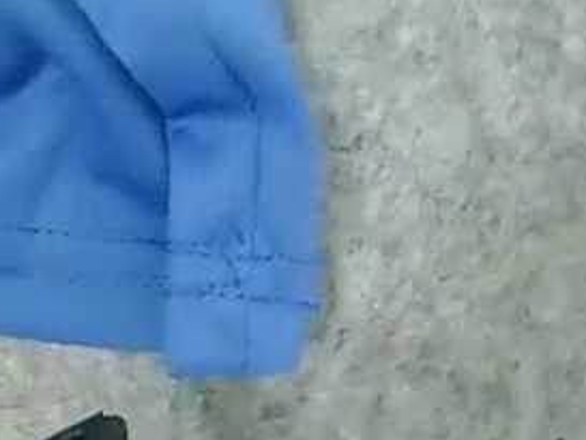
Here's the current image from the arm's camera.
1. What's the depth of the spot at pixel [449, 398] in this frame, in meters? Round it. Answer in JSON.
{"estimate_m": 0.18}
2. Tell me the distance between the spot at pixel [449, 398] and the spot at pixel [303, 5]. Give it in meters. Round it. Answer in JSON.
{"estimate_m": 0.08}
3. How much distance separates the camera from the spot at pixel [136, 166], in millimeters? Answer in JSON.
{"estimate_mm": 152}
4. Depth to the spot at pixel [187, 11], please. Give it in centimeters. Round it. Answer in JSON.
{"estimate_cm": 15}
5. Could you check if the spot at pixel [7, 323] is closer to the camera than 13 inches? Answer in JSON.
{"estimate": true}
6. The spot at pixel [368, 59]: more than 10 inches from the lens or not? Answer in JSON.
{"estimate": false}
